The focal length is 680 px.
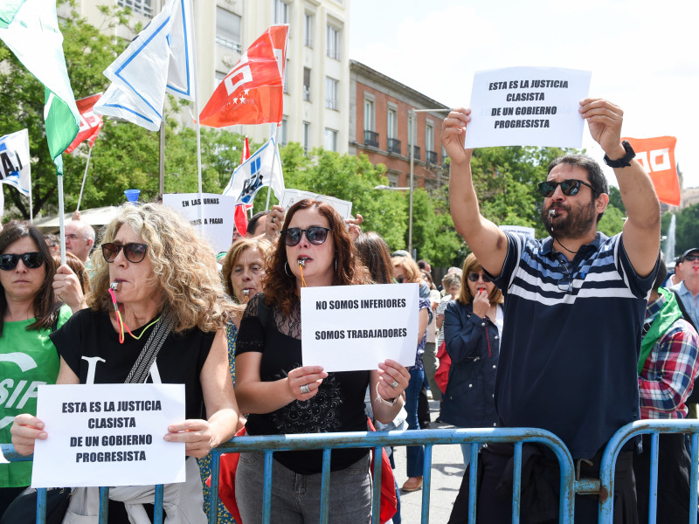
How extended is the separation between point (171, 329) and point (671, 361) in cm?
271

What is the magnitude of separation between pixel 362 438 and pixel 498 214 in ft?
119

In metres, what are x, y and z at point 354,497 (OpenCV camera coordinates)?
(0.02, 0.98, 2.84)

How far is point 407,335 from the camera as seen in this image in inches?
101

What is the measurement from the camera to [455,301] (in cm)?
538

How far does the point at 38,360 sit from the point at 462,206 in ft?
6.55

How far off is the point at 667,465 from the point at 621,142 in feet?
5.79

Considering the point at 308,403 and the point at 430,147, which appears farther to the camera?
the point at 430,147

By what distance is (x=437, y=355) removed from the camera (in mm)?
5652

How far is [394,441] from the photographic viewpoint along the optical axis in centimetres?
267

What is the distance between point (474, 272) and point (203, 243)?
284cm

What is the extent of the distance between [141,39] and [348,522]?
4797 mm

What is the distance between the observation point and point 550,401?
108 inches

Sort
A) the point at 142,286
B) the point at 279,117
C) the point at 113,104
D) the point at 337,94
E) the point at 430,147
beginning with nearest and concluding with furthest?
the point at 142,286 < the point at 113,104 < the point at 279,117 < the point at 337,94 < the point at 430,147

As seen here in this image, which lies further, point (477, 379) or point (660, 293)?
point (477, 379)

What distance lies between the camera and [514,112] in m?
2.77

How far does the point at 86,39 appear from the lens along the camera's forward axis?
57.5 feet

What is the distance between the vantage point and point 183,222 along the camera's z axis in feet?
9.23

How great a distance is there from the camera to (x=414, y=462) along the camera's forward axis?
5.92m

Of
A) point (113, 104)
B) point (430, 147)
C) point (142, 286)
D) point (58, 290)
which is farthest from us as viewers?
point (430, 147)

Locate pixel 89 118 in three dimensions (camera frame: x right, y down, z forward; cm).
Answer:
(-343, -190, 898)

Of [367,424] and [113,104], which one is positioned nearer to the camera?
[367,424]

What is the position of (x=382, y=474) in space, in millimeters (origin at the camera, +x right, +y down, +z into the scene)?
(143, 929, 2969)
